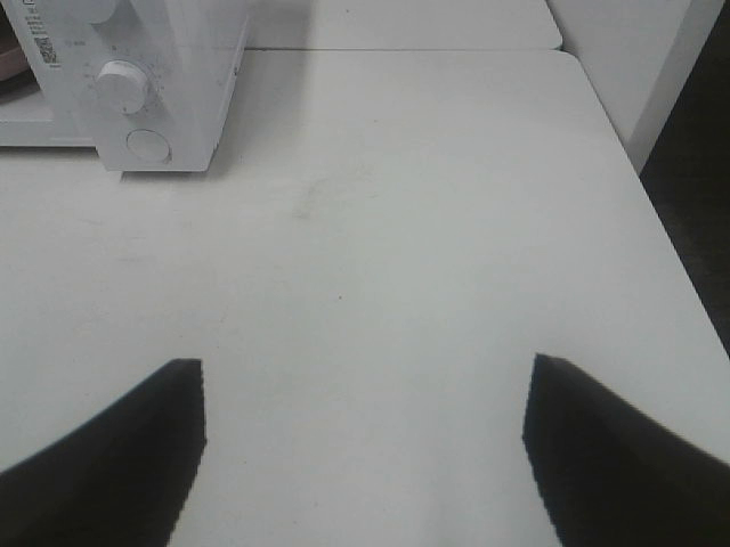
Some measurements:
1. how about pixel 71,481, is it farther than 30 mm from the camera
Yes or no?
Yes
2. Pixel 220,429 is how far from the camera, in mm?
Approx. 376 mm
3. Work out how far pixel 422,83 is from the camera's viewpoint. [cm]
Approx. 64.8 cm
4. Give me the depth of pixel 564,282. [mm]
Approx. 460 mm
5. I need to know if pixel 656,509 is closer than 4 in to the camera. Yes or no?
Yes
